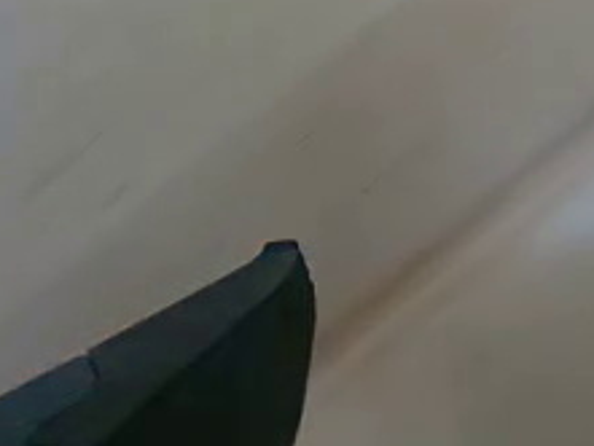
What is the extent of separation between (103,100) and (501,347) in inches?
2.71

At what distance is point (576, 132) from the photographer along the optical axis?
0.420ft

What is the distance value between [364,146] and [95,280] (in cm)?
4.3

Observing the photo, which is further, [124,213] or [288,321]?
[124,213]

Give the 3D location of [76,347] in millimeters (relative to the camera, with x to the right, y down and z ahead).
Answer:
(-30, 17, 136)

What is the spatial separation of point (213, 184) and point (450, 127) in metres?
0.04

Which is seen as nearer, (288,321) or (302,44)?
(288,321)

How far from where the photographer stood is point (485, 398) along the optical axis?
0.13 metres

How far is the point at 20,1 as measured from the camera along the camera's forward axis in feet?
0.44

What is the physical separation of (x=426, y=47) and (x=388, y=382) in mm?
50

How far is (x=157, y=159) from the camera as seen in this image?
0.13 metres

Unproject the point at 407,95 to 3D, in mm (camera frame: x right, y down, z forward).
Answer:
(17, -19, 130)

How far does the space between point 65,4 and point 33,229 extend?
3.3 centimetres

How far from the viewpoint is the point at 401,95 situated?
130 millimetres

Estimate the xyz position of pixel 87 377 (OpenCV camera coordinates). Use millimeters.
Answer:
(-16, 12, 77)

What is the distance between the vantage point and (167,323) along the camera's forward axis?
0.09 metres

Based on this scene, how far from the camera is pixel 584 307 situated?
12.9 cm

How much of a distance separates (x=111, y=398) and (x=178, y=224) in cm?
6.3

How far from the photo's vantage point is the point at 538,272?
12.9 cm

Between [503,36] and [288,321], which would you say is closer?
[288,321]

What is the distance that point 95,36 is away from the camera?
0.439 ft
